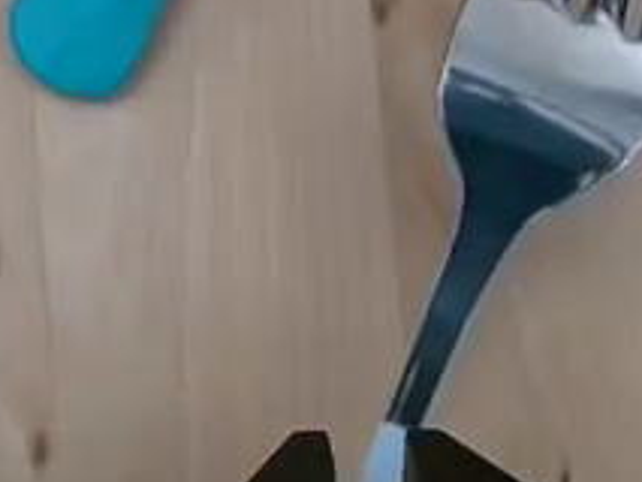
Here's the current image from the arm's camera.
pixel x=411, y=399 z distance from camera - 13.0 cm
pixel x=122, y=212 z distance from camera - 13.1 cm
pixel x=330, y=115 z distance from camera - 13.6 cm
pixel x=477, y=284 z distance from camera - 13.0 cm
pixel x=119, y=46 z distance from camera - 12.9 cm
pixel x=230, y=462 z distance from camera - 12.8 cm
